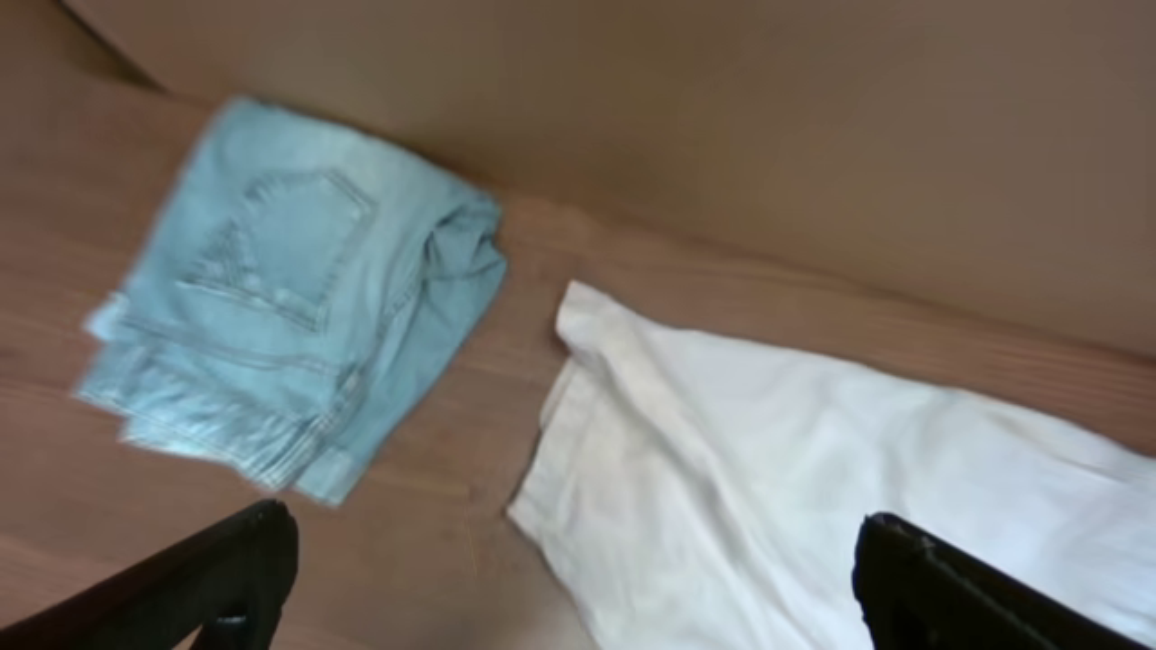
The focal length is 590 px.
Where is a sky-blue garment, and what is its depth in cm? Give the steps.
Pixel: (295, 309)
Edges: (155, 231), (428, 387)
Apparent size = √((428 − 155)² + (387 − 231)²) = 314 px
Real size ≈ 23.8 cm
Depth = focal length × real size / apparent size = 590 × 23.8 / 314 = 44.7 cm
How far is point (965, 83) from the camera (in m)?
0.286
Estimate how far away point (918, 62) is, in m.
0.282
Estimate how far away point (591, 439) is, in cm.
45.6
